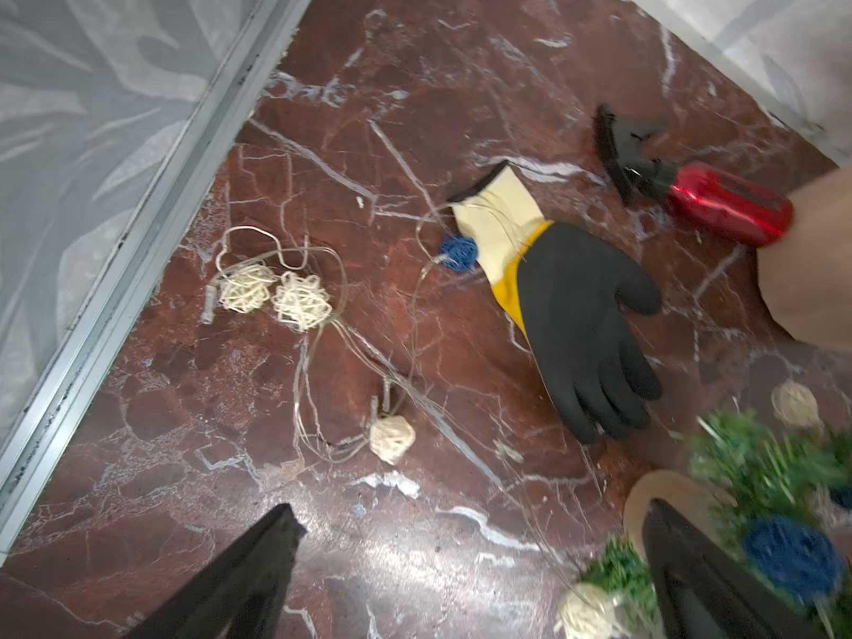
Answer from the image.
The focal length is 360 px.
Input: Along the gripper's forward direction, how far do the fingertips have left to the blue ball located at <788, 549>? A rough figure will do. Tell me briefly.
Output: Estimated 42 mm.
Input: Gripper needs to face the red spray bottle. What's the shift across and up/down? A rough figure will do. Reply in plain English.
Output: Needs 208 mm right and 37 mm up to point at the red spray bottle.
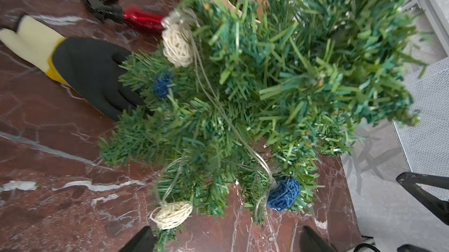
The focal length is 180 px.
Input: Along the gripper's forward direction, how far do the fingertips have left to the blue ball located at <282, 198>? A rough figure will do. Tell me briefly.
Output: Estimated 43 mm.
